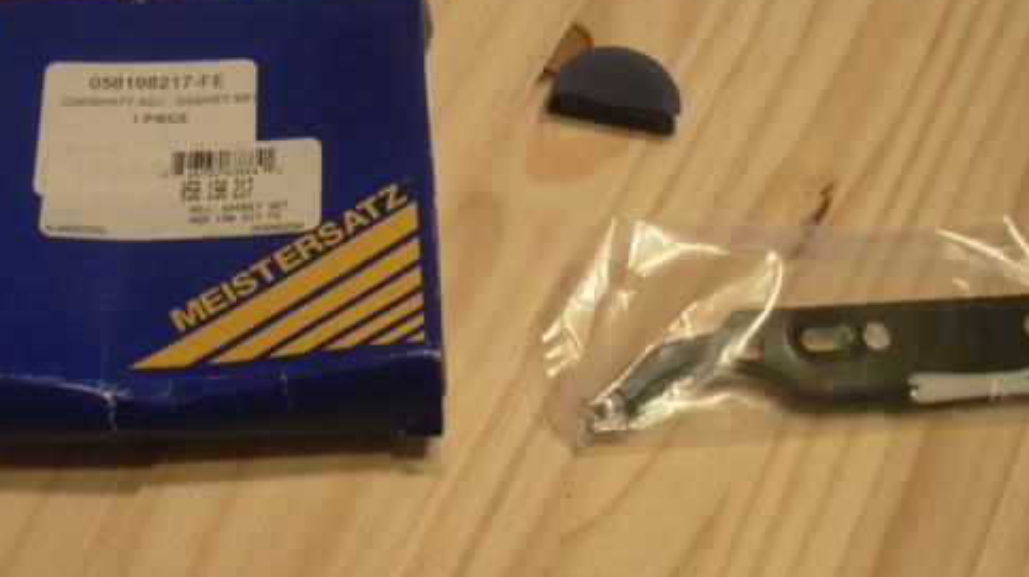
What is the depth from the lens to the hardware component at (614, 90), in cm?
40.1
